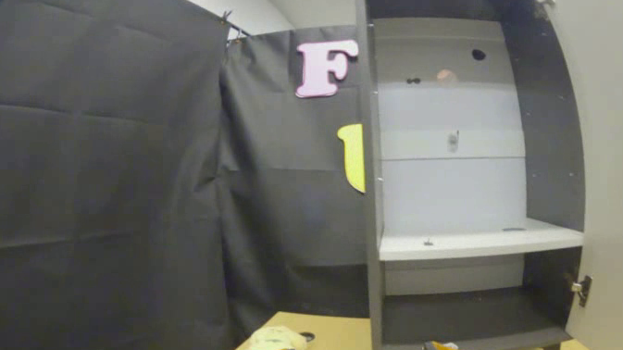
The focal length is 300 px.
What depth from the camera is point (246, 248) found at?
1059 millimetres

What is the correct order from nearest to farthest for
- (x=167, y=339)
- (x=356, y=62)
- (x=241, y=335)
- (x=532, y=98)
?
(x=532, y=98)
(x=167, y=339)
(x=241, y=335)
(x=356, y=62)

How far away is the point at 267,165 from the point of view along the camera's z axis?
111.1 centimetres

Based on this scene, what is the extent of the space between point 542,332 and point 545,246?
19.3 cm

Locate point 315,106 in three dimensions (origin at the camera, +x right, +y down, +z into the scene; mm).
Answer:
(10, -317, 1189)

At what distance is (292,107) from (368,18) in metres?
0.789

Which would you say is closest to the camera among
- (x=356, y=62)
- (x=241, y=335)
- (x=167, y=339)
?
(x=167, y=339)

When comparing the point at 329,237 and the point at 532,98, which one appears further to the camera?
the point at 329,237

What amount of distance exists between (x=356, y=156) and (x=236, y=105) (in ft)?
1.818

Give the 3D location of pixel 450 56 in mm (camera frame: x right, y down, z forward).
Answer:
(340, -355, 642)

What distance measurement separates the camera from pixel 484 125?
1.997ft

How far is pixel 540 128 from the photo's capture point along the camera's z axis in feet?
1.572

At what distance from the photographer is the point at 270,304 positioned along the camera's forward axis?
100.6 centimetres

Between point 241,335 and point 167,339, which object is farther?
point 241,335

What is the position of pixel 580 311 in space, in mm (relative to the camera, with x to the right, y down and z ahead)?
(410, 238, 265)

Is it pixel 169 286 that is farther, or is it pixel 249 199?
pixel 249 199

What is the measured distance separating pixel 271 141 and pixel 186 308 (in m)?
0.768

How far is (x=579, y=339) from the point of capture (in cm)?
24.3

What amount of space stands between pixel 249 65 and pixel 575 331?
1.513m

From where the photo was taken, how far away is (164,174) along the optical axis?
916 mm

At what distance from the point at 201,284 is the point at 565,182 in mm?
1112

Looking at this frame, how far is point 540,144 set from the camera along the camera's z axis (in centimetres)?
48.5

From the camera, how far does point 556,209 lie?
0.417m
